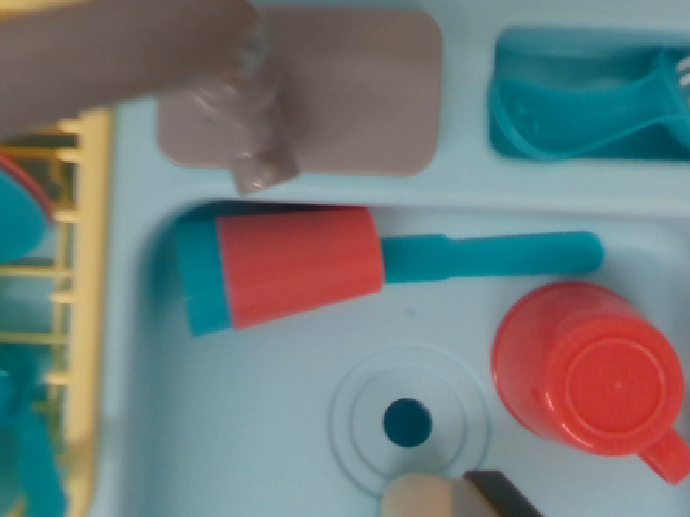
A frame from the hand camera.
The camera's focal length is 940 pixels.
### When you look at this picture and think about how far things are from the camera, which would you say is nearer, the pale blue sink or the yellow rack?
The closer one is the yellow rack.

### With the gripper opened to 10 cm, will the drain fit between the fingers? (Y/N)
Y.

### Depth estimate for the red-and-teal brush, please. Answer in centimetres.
It's about 32 cm away.

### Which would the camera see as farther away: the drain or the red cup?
The drain, I'd say.

